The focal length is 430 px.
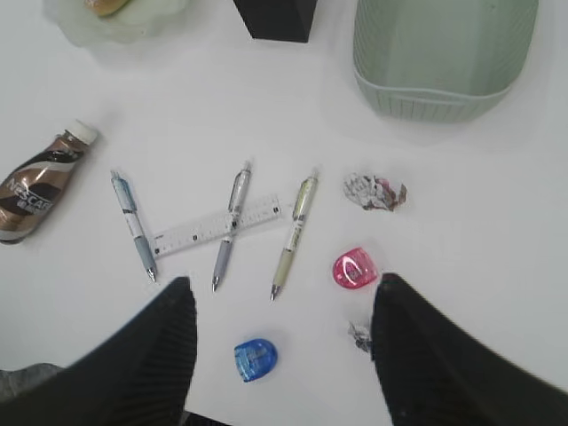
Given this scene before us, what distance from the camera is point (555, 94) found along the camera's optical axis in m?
0.443

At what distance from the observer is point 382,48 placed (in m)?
0.493

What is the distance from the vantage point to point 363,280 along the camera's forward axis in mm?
427

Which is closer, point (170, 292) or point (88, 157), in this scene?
point (170, 292)

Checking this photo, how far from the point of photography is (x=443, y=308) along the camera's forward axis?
1.380ft

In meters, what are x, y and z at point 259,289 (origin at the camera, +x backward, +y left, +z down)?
(-0.465, 0.028, 0.100)

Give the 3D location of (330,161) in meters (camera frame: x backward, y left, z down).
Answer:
(-0.480, -0.050, -0.039)

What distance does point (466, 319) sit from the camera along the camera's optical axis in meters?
0.414

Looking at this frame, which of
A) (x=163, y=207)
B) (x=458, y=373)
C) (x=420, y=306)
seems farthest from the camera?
(x=163, y=207)

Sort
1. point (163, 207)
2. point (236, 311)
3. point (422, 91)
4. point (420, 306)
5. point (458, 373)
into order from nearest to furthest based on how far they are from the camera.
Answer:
point (458, 373), point (420, 306), point (422, 91), point (236, 311), point (163, 207)

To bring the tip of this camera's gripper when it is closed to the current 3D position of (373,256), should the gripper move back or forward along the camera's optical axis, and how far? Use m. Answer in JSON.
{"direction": "forward", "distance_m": 0.325}

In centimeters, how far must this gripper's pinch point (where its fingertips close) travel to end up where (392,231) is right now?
34.5

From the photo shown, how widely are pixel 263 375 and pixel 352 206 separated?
0.193 meters

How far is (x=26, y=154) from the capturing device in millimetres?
574

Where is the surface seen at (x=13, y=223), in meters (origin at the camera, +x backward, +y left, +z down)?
(-0.499, 0.309, 0.031)

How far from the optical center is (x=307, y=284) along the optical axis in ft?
1.492

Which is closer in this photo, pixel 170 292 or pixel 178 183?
pixel 170 292

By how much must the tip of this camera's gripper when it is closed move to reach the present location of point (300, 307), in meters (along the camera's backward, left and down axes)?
(-0.330, -0.016, 0.090)

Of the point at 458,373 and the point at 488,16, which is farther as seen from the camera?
the point at 488,16

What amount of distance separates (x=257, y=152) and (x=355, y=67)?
154 millimetres

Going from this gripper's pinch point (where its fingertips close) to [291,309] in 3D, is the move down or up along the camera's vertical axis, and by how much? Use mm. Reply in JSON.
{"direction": "down", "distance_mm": 92}

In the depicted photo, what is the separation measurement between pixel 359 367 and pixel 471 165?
231 mm

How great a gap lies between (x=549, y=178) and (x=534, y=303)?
0.397 ft

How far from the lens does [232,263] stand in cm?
47.8

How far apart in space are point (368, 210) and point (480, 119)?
0.148 meters

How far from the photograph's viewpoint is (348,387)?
16.72 inches

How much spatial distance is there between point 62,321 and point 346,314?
32.8 cm
